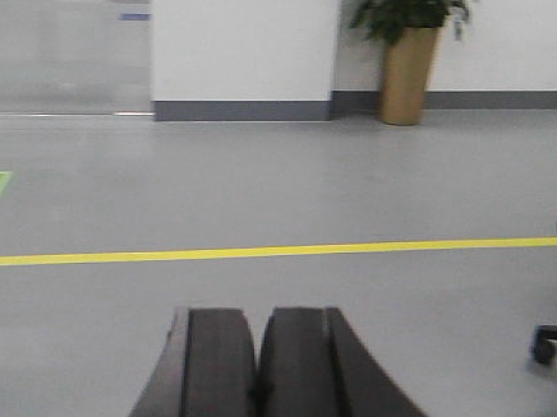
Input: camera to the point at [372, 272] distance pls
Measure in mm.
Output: Approx. 2012 mm
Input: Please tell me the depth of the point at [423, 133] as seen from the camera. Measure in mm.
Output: Approx. 3343 mm
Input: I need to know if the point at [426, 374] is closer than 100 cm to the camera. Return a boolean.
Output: False
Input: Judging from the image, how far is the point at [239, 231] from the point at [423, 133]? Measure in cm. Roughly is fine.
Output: Approx. 152 cm
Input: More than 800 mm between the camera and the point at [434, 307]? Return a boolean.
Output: True
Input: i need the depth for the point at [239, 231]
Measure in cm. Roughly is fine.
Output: Approx. 222 cm
